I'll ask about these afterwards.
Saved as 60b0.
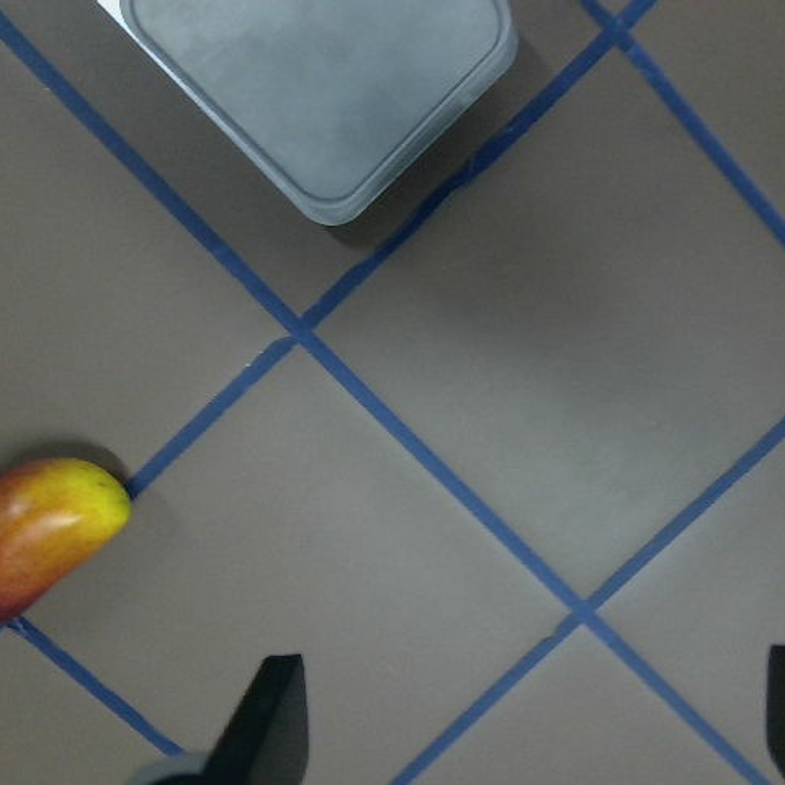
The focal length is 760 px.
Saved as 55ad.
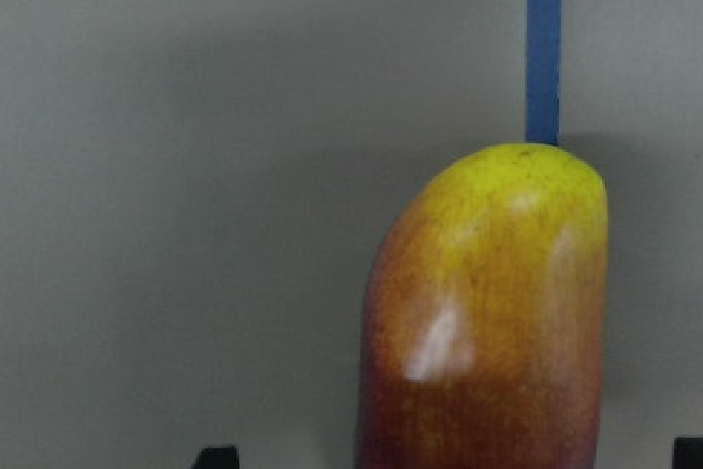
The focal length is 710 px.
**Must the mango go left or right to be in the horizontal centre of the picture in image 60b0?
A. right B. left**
A

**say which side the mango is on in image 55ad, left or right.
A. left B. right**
B

